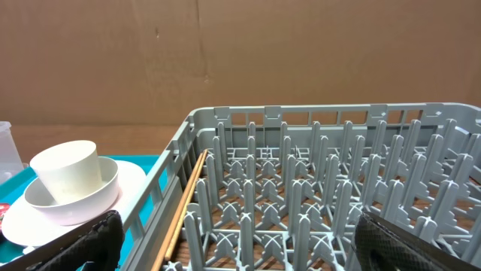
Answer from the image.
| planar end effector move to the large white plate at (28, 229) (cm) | left 27.6 and down 17.5 |
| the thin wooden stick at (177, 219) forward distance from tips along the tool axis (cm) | 16.4 |
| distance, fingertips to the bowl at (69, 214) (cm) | 31.6 |
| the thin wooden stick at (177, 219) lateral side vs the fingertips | left |
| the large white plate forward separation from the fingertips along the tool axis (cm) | 16.3 |
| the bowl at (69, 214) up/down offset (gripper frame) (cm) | down 15.2 |
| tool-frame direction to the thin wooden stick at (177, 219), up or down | down |
